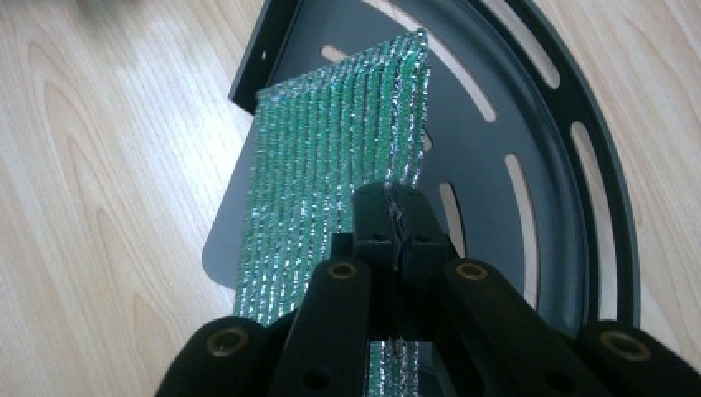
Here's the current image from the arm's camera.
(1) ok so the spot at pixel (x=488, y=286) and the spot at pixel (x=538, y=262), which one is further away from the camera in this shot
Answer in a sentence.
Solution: It would be the spot at pixel (x=538, y=262).
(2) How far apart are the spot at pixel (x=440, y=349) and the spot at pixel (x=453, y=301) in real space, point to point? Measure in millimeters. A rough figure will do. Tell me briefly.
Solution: approx 15 mm
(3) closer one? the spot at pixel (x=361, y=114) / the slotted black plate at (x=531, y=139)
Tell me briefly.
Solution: Should be the spot at pixel (x=361, y=114).
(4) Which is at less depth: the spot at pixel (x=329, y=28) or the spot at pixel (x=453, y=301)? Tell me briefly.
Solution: Should be the spot at pixel (x=453, y=301).
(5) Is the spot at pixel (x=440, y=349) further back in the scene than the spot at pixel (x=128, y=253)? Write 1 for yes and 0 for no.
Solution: 0
